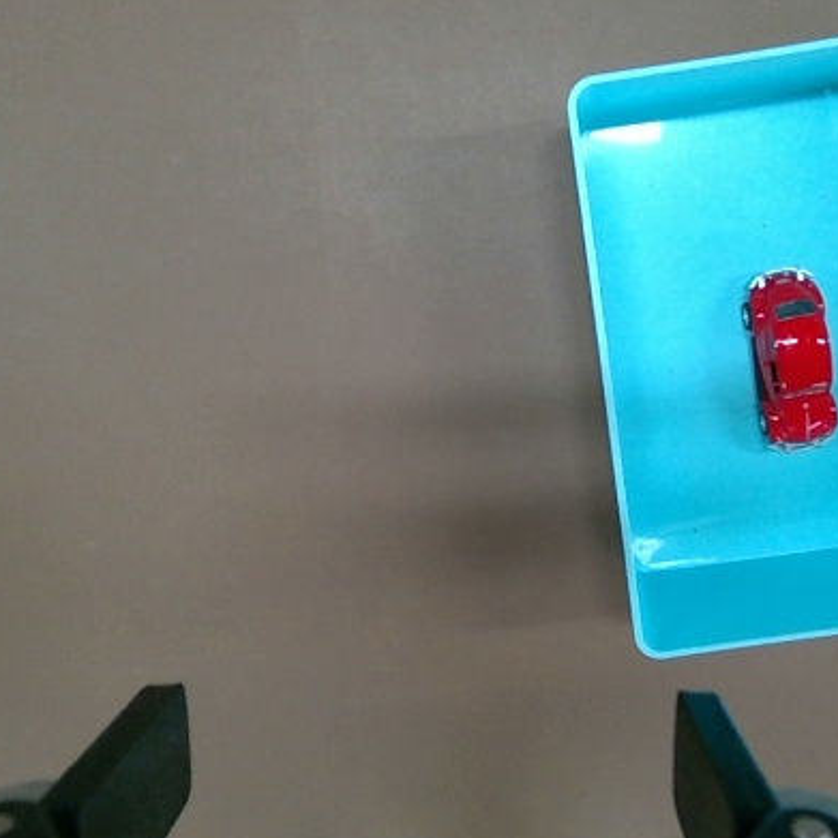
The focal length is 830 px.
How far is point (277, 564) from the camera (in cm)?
57.9
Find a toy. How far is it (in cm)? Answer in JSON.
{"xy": [789, 361], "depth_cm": 50.0}
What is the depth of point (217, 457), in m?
0.56
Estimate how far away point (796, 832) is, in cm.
10.4
